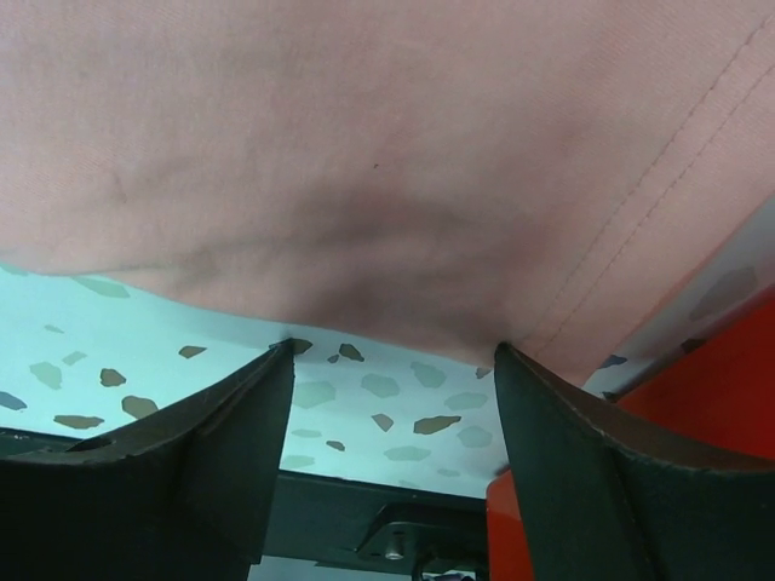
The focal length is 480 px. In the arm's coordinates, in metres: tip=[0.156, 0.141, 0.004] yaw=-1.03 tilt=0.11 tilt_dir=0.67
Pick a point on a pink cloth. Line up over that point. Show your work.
Pink cloth: pixel (451, 178)
Going straight down, the gripper lands at: (392, 352)
Offset right in the picture ≈ 0.014 m
Offset up in the picture ≈ 0.063 m
Picture right, in the arm's axes = (cos(yaw), sin(yaw)) = (cos(-1.03), sin(-1.03)) = (0.515, -0.857)
Picture up, in the arm's axes = (-sin(yaw), cos(yaw)) = (0.857, 0.515)
Move = offset right × picture right + offset up × picture up = 0.014 × (0.515, -0.857) + 0.063 × (0.857, 0.515) = (0.061, 0.020) m
Goal = tip + move = (0.156, 0.141) + (0.061, 0.020) = (0.217, 0.161) m
Length of the move = √(0.061² + 0.020²) = 0.064 m
Lined up before the move (within 0.02 m)? 0.064 ≥ 0.02, so no
